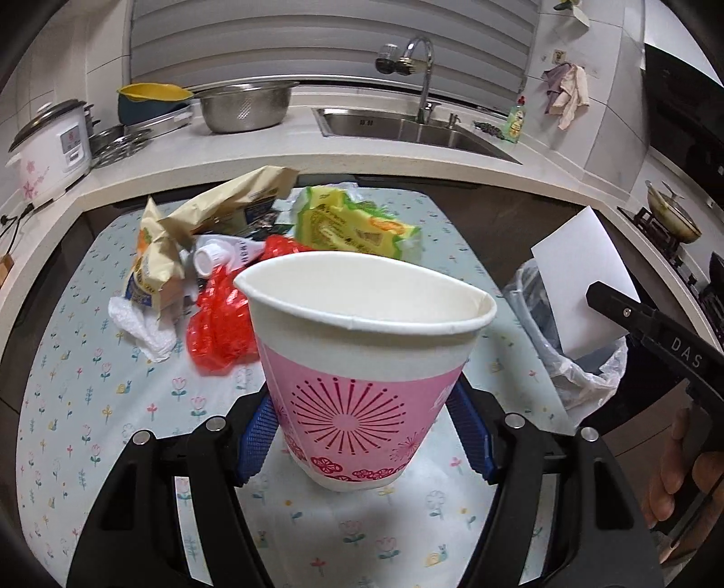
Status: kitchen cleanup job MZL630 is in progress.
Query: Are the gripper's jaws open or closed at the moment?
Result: The jaws are open, spread apart with the cup between them.
Query: In this picture, how far from the camera is the point at (x=404, y=525) (m)? Tell me briefly.
Result: About 0.154 m from the camera.
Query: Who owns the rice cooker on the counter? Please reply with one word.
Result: Unknown
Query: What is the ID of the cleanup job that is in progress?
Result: Job MZL630
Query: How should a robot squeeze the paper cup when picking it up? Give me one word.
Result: Gently
